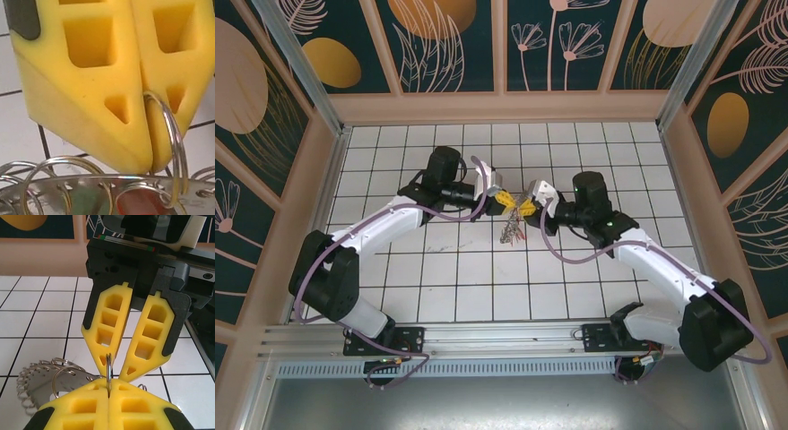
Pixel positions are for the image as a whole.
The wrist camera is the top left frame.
### Please determine how far apart the surface at column 132, row 17 and the surface at column 101, row 10 are. [mm] Format: JSON
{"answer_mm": 7}

### Please determine how far apart the surface at column 107, row 33 and the surface at column 157, row 99 are. [mm] Format: JSON
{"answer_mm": 18}

### Please determine how far apart the surface at column 146, row 54 and the surface at column 138, row 107 are. [mm] Format: JSON
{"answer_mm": 11}

### depth of the surface at column 132, row 17
[mm] Format: JSON
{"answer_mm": 80}

